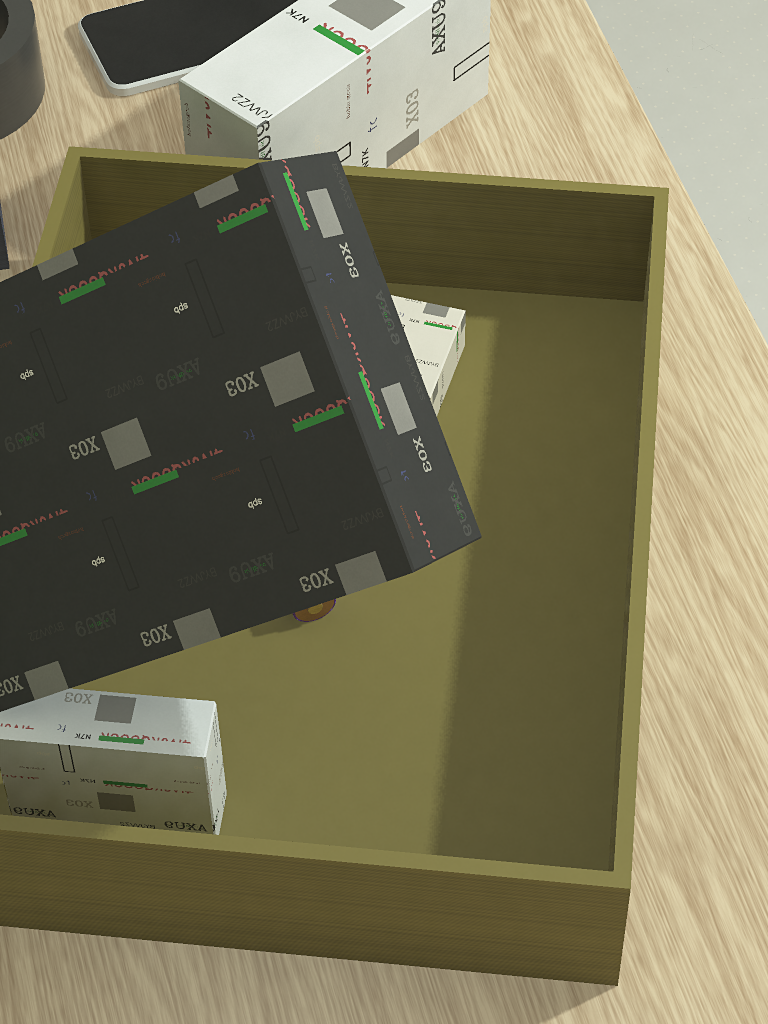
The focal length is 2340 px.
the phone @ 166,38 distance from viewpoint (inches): 53
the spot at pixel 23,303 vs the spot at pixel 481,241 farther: spot at pixel 481,241
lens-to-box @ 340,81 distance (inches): 47
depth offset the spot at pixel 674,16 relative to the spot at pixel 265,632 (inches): 55
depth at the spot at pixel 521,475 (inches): 44
